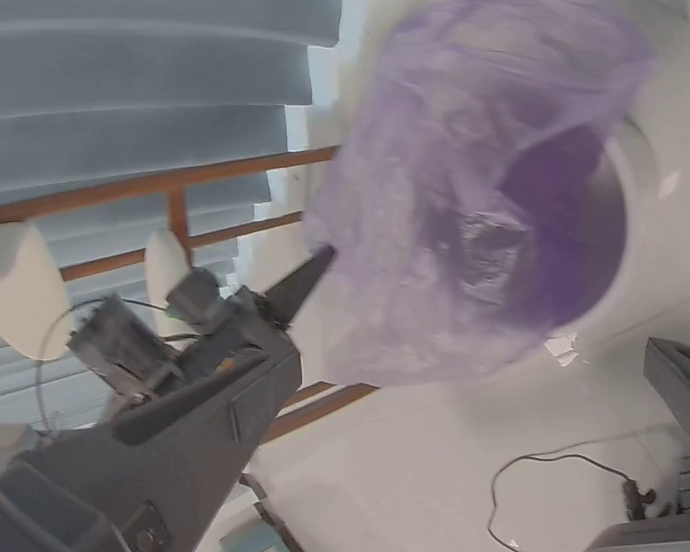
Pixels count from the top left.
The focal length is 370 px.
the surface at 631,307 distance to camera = 41.8 cm.
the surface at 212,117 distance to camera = 83.5 cm.
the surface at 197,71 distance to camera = 68.1 cm.
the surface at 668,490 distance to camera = 45.2 cm.
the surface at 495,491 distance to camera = 80.7 cm.
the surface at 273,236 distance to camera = 129.0 cm.
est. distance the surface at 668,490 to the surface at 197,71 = 113.4 cm.
